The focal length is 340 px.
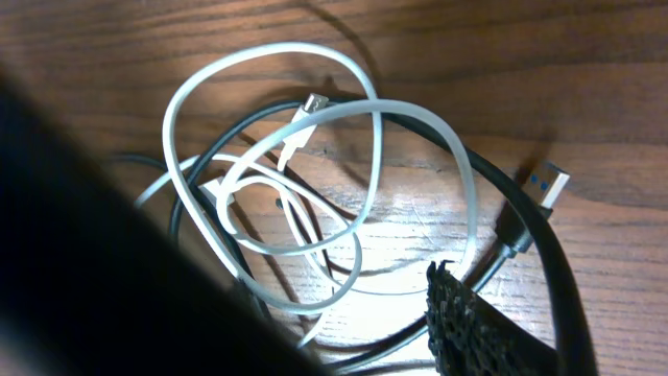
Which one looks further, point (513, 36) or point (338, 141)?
point (338, 141)

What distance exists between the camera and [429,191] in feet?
0.43

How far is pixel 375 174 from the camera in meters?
0.13

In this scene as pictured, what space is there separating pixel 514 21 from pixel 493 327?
97 millimetres

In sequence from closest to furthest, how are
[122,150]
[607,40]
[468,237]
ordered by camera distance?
[607,40]
[468,237]
[122,150]

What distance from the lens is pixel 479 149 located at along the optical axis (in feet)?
0.40

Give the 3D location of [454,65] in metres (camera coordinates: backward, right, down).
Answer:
(-0.118, 0.043, -0.042)

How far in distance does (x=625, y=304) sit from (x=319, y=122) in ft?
0.42

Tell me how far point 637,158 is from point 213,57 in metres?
0.16

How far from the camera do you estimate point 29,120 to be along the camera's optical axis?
200 millimetres

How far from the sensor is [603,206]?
11.3cm

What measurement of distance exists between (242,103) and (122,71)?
0.07 meters

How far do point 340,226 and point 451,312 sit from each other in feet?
0.24

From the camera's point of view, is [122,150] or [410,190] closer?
[410,190]

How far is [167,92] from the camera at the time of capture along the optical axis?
16.1 cm

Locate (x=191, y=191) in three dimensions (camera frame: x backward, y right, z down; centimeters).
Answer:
(-15.7, -6.5, 0.2)

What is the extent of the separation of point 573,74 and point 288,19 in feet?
0.34

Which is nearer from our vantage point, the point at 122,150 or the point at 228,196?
the point at 228,196

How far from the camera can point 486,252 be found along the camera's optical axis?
130 mm

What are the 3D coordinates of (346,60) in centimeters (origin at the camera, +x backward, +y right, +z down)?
(-12.6, 0.6, -4.7)

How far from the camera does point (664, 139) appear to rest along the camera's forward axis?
104 mm

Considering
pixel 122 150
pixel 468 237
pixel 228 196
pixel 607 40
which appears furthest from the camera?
pixel 122 150

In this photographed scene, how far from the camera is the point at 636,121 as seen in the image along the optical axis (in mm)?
105
